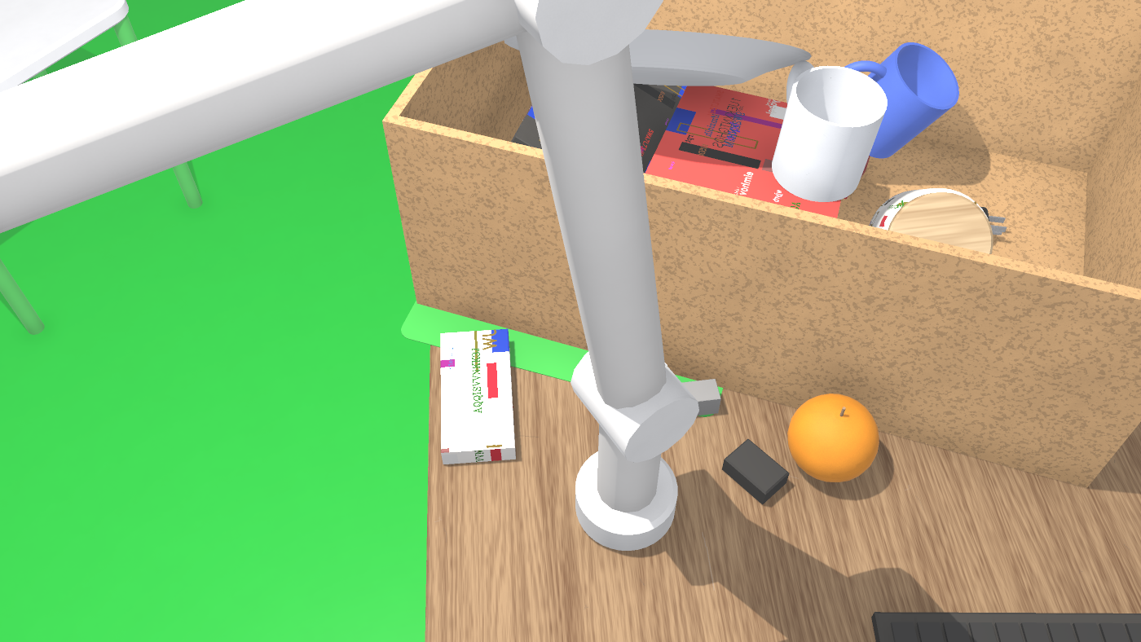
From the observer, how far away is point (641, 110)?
3.265 feet

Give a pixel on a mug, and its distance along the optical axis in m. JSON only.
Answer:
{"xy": [902, 101], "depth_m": 0.927}

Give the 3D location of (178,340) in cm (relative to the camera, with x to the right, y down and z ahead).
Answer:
(-69.5, 3.5, 176.9)

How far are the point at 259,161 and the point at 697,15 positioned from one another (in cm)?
126.6

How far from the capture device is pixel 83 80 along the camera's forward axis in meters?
0.360

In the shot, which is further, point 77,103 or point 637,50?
point 637,50

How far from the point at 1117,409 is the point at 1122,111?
384 millimetres

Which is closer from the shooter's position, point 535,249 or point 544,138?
point 544,138

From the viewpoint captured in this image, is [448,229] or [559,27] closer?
[559,27]

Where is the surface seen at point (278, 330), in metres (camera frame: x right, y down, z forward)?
(-0.522, 0.017, 1.784)

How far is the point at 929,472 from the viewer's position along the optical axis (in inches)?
32.55

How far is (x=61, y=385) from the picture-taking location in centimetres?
170.9

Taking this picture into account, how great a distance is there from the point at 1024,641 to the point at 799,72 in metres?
0.478

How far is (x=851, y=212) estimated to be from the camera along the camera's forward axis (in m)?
1.011

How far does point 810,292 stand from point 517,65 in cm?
42.1

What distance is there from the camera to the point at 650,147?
0.976 metres

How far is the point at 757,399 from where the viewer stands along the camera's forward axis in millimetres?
872

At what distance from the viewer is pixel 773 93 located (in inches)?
43.42
